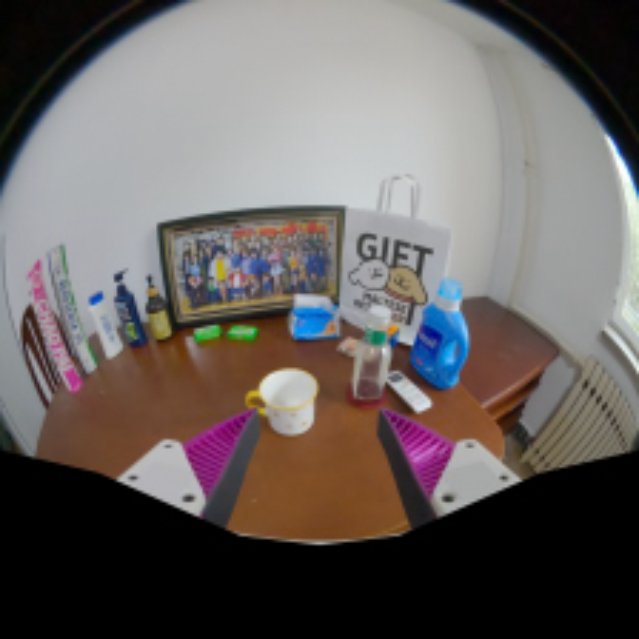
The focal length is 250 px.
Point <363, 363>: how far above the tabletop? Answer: 11.3 centimeters.
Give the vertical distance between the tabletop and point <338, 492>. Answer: 0.0 centimeters.
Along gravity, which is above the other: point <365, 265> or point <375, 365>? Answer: Point <365, 265>.
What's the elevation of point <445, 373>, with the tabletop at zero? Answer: 4.5 centimeters.
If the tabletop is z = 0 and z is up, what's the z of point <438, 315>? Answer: 16.5 centimeters.
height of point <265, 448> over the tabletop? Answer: 0.0 centimeters.
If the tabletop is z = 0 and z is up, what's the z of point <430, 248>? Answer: 28.1 centimeters.
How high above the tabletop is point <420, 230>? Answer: 31.7 centimeters.
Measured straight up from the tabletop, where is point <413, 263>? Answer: 23.3 centimeters.
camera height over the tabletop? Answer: 38.9 centimeters.
